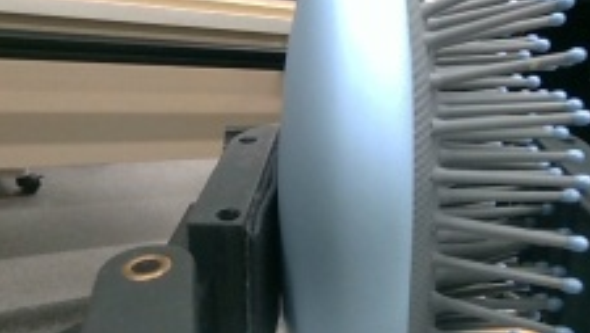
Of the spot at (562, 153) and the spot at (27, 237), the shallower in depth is the spot at (562, 153).
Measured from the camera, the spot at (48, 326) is 1.4m away.
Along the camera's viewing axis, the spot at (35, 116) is 1.3m out.
